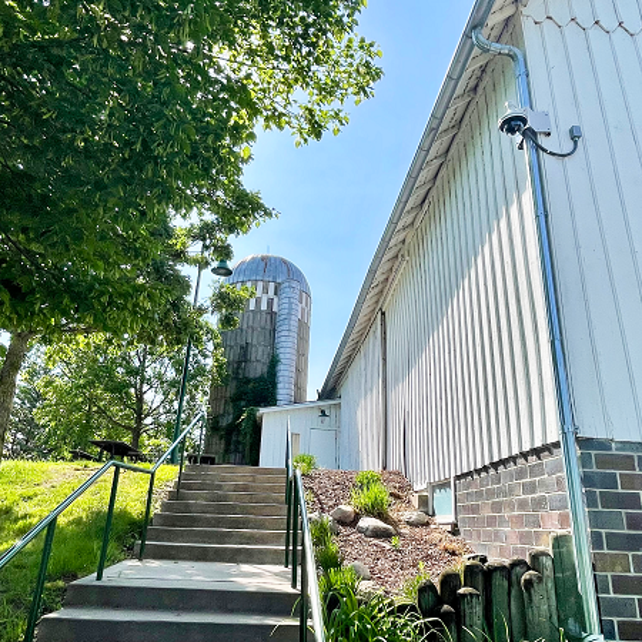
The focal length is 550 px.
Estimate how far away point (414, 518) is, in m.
6.348
